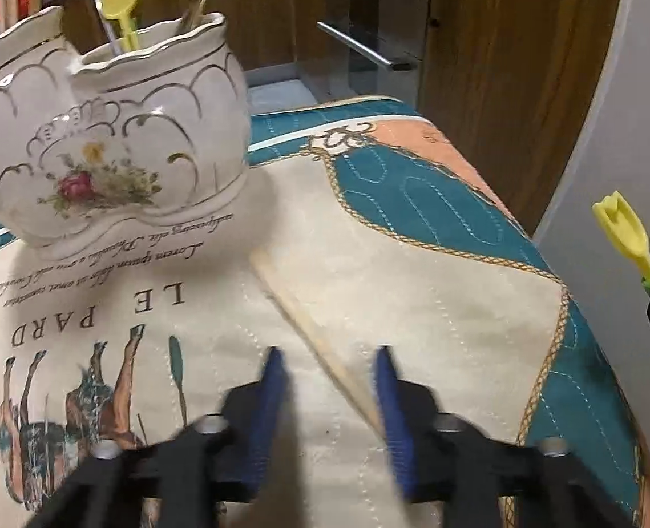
How far is the ceramic utensil holder at (103,150) from me, looking through this camera? I need it in centimeters. Tell me briefly.
13.1 centimetres.
What depth does the camera see the spot at (523,179) at? I need it in centimeters. Tell me briefly.
Close to 43.7 centimetres.
the desk at (444,264) vs the spot at (127,370), which is further away
Answer in a sentence.
I think the desk at (444,264).
Camera-wise, the spot at (489,127) or the spot at (105,287), which is closer? Tell me briefly.
the spot at (105,287)
Measured from the camera, is the single wooden chopstick at (309,322) farther than the spot at (561,261)?
no
Give the 3D distance separating the spot at (561,261) and the single wooden chopstick at (309,322). I need it in centimeters. Tell me briefly.
approx 28.1 centimetres
From the camera's viewpoint, is the spot at (294,511) closer in than the spot at (27,309)?
yes
